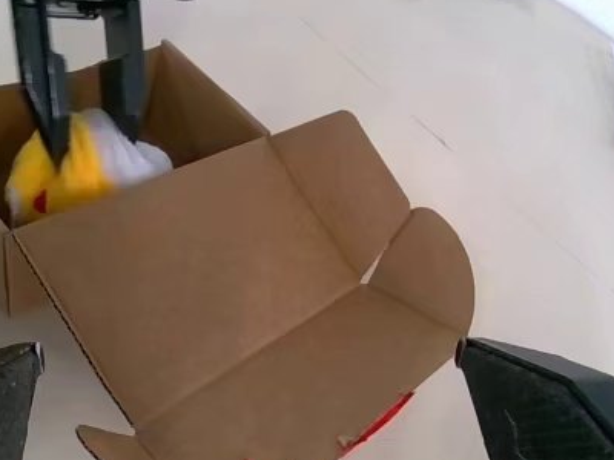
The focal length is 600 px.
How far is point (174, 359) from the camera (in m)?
0.256
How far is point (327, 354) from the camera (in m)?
0.283
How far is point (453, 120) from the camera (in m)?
0.473
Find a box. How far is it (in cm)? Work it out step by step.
Position in the image: (207, 287)
Opposite edges: (132, 190), (366, 435)
Size in the image = sqrt((366 - 132)^2 + (435 - 190)^2) = 339 px
True size ≈ 14.5 cm
Distance = focal length * true size / size in the image = 600 * 14.5 / 339 = 25.7 cm
